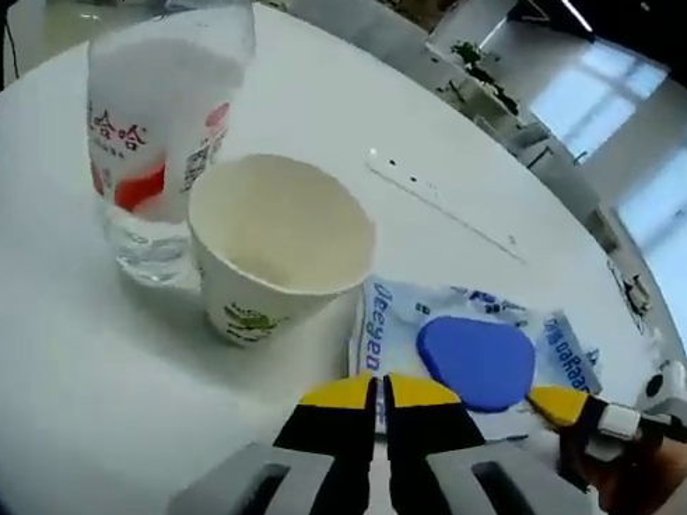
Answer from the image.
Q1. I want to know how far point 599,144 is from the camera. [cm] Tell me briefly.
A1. About 204.0 cm.

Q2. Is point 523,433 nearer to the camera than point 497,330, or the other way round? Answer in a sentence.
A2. Point 523,433 is nearer the lens.

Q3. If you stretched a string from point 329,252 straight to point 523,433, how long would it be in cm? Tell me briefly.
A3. approx 19.0 cm

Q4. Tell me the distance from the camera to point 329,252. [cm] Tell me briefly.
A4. Maybe 13.2 cm.

